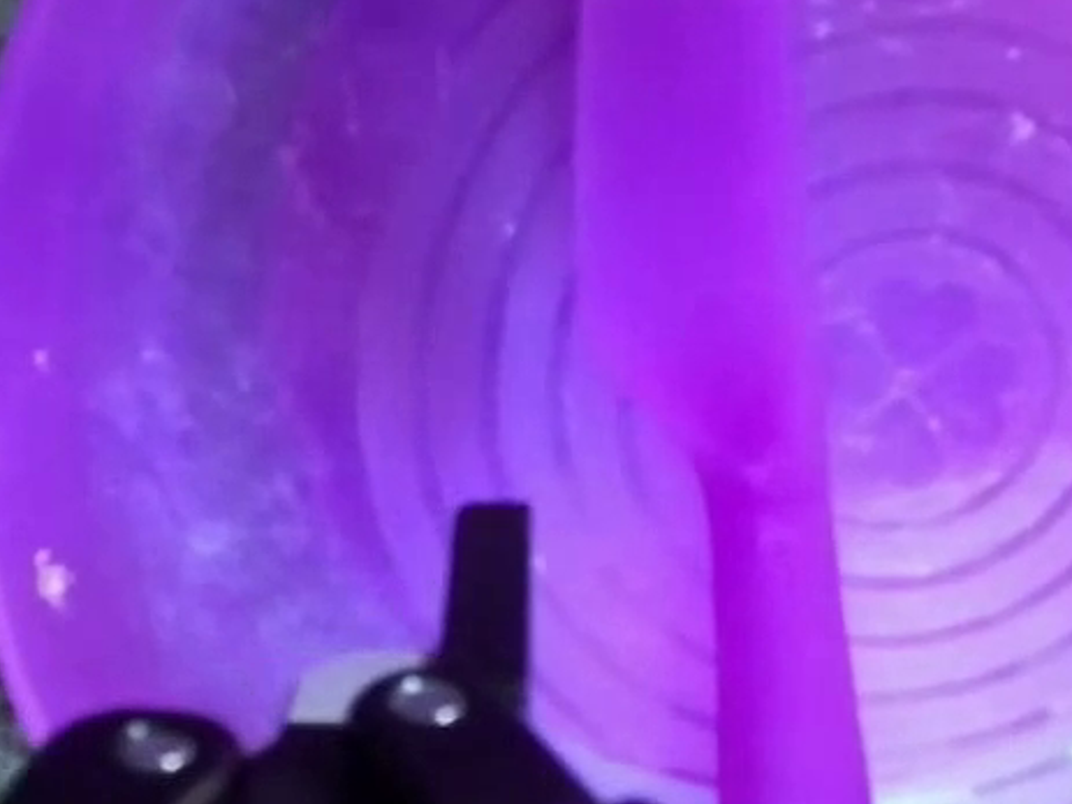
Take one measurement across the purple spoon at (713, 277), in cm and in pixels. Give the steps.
Actual span ≈ 2.2 cm
Opposite edges: (579, 288), (808, 271)
Span in the image = √((808 - 579)² + (288 - 271)²) = 230 px
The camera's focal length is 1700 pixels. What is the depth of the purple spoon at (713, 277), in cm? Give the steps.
Depth = focal length × actual span / span in the image = 1700 × 2.2 / 230 = 16.3 cm
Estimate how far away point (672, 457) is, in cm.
17.8
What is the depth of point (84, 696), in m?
0.165
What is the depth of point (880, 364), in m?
0.176
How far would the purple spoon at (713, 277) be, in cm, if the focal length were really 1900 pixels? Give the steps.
Depth = focal length × actual span / span in the image = 1900 × 2.2 / 230 = 18.2 cm
